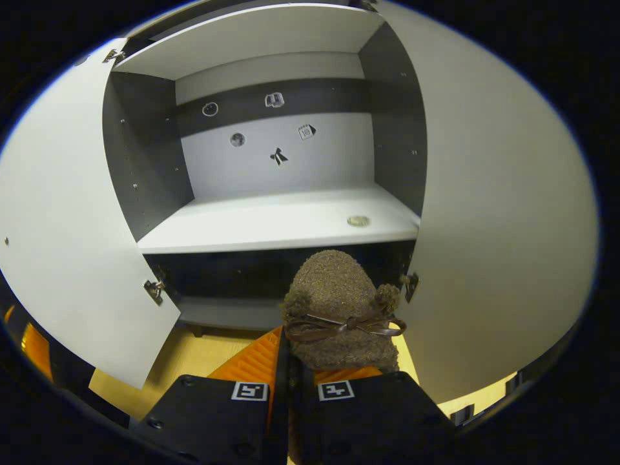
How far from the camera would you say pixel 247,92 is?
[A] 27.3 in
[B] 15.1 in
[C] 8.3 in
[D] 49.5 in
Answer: [B] 15.1 in
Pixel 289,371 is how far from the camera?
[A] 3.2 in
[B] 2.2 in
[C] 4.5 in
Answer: [A] 3.2 in
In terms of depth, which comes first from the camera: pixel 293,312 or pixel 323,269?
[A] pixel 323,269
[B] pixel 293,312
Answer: [B] pixel 293,312
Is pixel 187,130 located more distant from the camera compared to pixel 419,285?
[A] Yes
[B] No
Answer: [A] Yes
